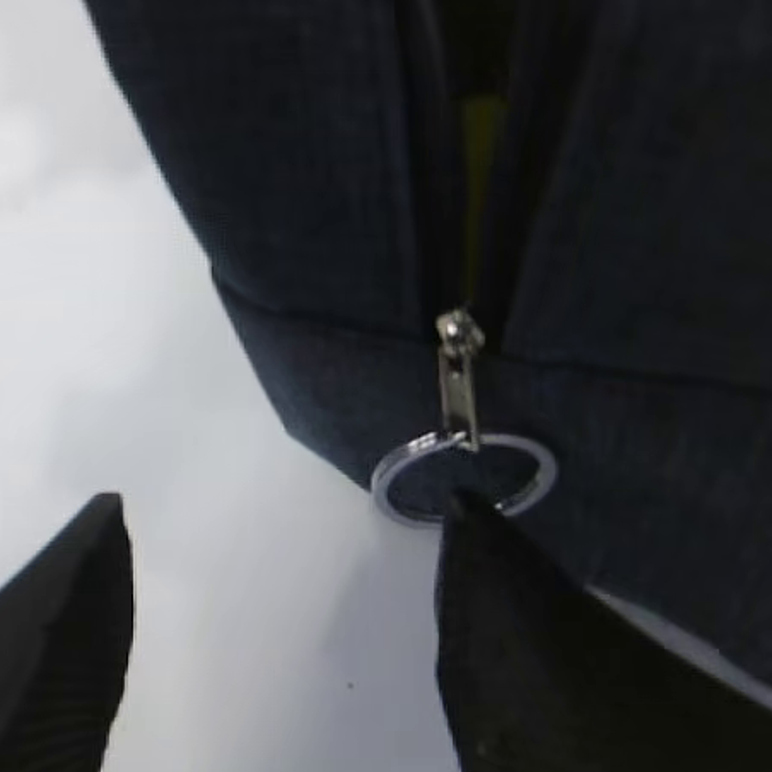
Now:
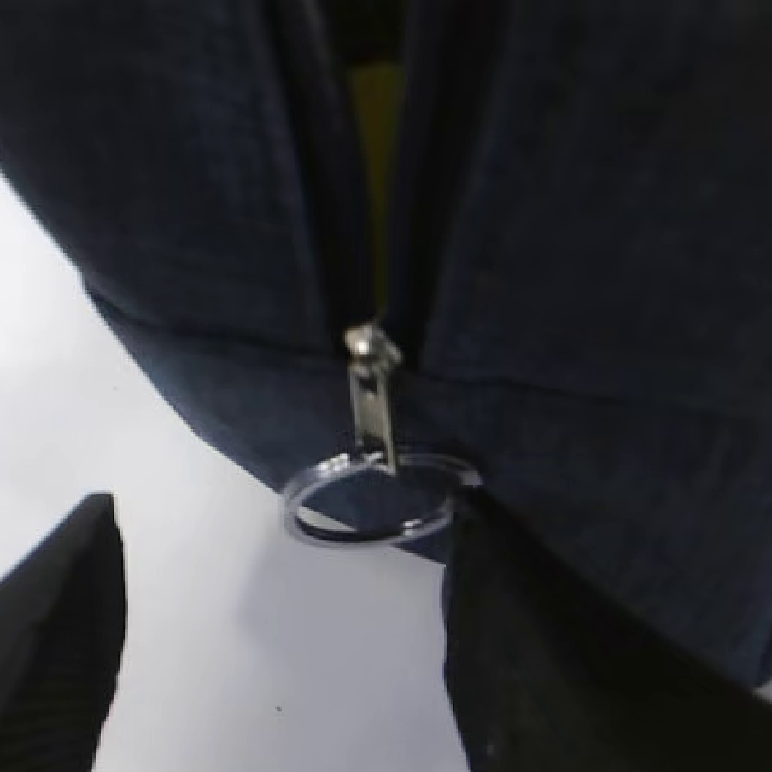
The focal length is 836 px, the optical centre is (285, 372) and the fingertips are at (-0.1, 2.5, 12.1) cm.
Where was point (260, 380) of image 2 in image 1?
[358, 362]
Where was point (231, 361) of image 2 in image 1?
[334, 343]
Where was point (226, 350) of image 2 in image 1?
[330, 334]
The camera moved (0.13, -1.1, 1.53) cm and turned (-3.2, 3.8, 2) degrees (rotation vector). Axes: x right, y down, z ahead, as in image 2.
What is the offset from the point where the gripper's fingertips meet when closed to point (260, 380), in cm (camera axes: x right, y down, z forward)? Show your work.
Same point in image 1: (358, 362)
Lens distortion: small
Without the rotation = (358, 362) rotated by (3.2, -3.8, -2) degrees = (301, 314)
Disparity in y = 314 − 380 = -66 px
Pixels from centre = 314 − 372 = -58 px
Depth = (focal length × move down − pixels from centre × move ahead) / disparity = (836 × (-1.1) − (-58) × 1.53) / (-66) = (-919.6 − (-88.74)) / (-66) = -830.86 / (-66) = 12.6 cm
Right of the camera = (x − centre x) × depth / focal length = (260 − 285) × 12.6 / 836 = -0.4 cm
Down from the camera = (y − centre y) × depth / focal length = (380 − 372) × 12.6 / 836 = 0.1 cm
From the fingertips = (right, down, depth) − fingertips = (-0.4, 0.1, 12.6) − (-0.1, 2.5, 12.1) = (-0.3, -2.4, 0.5) cm
Between the fingers? no
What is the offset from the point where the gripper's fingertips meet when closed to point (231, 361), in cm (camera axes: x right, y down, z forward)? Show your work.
Same point in image 1: (334, 343)
Lens distortion: small
Without the rotation = (334, 343) rotated by (3.2, -3.8, -2) degrees = (277, 295)
Disparity in y = 295 − 361 = -66 px
Pixels from centre = 295 − 372 = -77 px
Depth = (focal length × move down − pixels from centre × move ahead) / disparity = (836 × (-1.1) − (-77) × 1.53) / (-66) = (-919.6 − (-117.81)) / (-66) = -801.79 / (-66) = 12.1 cm
Right of the camera = (x − centre x) × depth / focal length = (231 − 285) × 12.1 / 836 = -0.8 cm
Down from the camera = (y − centre y) × depth / focal length = (361 − 372) × 12.1 / 836 = -0.2 cm
From the fingertips = (right, down, depth) − fingertips = (-0.8, -0.2, 12.1) − (-0.1, 2.5, 12.1) = (-0.7, -2.7, 0.0) cm
Between the fingers? no
